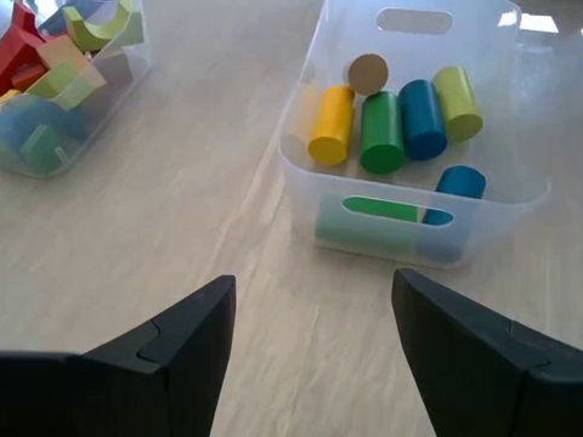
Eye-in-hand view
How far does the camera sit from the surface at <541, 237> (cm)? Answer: Approximately 27 centimetres
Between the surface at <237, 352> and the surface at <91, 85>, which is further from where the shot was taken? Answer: The surface at <91, 85>
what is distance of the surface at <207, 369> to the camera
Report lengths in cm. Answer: Approximately 8 centimetres
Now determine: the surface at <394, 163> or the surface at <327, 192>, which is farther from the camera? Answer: The surface at <394, 163>
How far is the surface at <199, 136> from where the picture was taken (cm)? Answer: Approximately 33 centimetres
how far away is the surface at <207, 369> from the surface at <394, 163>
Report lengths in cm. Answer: Approximately 24 centimetres
